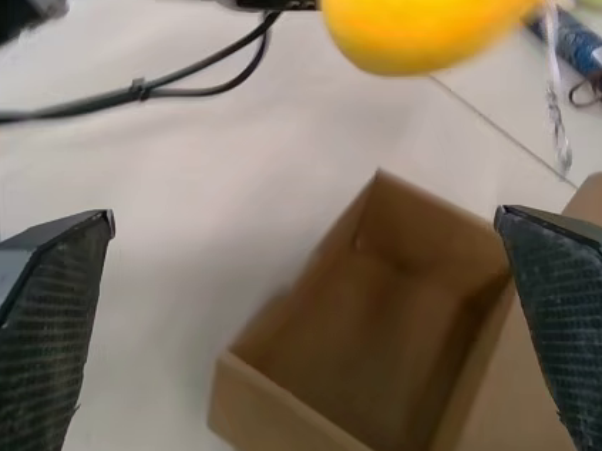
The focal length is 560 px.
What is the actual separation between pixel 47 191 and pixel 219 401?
8.34 inches

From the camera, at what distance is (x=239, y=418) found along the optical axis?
0.22 meters

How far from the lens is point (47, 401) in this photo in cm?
7.5

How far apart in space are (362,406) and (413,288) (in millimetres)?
79

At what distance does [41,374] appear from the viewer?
73 millimetres

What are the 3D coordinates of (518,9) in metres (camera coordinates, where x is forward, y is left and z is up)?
(0.154, -0.061, 0.061)

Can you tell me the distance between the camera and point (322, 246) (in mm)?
267

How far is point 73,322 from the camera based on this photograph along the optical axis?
0.277 ft

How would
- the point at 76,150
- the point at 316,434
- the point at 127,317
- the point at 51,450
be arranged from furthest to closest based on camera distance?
1. the point at 76,150
2. the point at 127,317
3. the point at 316,434
4. the point at 51,450

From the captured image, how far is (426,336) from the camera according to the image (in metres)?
0.29

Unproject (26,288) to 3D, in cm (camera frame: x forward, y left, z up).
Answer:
(6.8, 3.3, -0.8)

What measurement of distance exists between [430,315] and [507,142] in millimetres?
211

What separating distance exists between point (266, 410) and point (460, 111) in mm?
351

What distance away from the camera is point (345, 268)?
31.9 cm

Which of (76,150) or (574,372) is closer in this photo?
(574,372)

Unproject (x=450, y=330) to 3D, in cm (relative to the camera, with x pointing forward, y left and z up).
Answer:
(29.7, -7.7, -5.4)

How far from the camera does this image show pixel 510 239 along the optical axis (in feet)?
0.33

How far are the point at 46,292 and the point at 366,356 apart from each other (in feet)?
0.73

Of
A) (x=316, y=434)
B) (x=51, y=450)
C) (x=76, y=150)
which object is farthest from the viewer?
(x=76, y=150)

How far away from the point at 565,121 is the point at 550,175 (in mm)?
95

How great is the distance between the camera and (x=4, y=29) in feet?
0.85

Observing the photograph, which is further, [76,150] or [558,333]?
[76,150]

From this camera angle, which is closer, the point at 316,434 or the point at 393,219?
the point at 316,434
